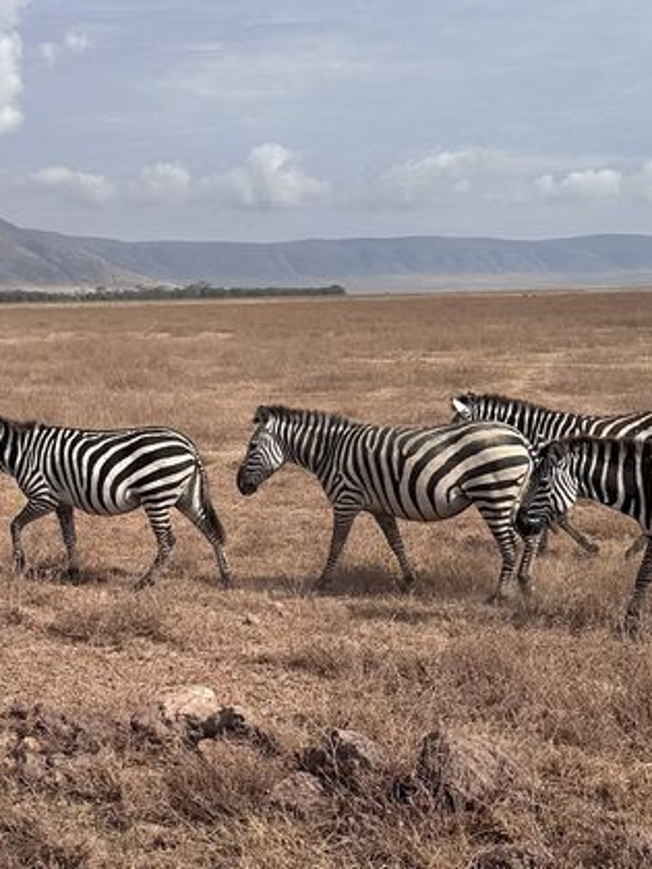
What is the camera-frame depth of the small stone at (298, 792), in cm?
490.0
